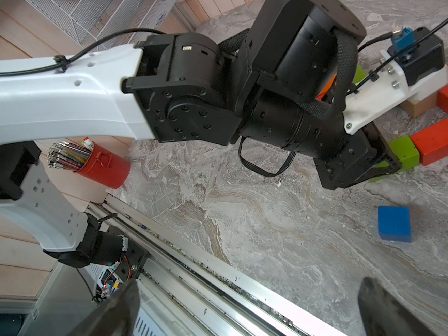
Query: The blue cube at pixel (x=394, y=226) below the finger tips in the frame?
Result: No
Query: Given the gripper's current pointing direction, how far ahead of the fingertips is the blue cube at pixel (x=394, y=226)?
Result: Approx. 13.6 cm
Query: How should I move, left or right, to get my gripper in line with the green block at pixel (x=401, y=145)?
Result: Right
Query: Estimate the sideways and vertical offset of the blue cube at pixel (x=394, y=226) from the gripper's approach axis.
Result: 15.8 cm right and 8.5 cm down
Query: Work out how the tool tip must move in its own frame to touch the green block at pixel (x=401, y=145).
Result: 18.6 cm right, 2.2 cm down and 20.3 cm forward
